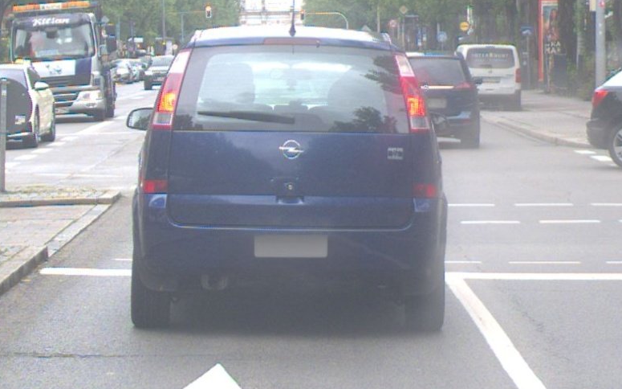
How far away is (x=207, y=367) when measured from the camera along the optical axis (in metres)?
13.0

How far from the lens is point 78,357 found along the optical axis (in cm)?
1343

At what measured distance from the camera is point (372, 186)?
13.8m

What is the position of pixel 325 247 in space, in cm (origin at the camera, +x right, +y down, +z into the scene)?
(7, 26, 1380)

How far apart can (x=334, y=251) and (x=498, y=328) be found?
1.53 m

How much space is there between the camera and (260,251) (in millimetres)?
13589

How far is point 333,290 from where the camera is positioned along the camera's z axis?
1413cm

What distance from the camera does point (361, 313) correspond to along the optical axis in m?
13.8

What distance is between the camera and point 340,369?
13243 mm

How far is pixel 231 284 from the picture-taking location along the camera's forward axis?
13882 mm

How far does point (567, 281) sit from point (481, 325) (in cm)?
312

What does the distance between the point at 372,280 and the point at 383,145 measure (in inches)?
26.4

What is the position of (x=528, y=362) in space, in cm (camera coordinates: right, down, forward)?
(105, 81, 1338)

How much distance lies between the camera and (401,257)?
45.3 feet

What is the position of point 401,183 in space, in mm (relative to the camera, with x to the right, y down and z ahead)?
(456, -55, 13851)
